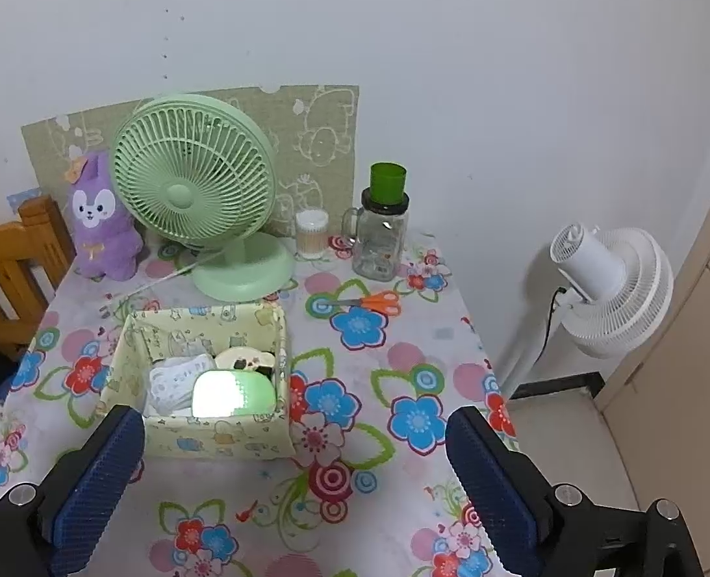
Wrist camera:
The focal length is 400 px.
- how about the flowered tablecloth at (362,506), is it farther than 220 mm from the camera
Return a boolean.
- True
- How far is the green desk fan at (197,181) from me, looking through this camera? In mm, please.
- 413 mm
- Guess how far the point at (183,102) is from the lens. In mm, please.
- 369 mm
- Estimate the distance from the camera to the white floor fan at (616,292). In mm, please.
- 683 mm
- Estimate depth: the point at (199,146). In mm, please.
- 386 mm
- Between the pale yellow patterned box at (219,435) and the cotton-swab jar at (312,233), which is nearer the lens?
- The pale yellow patterned box
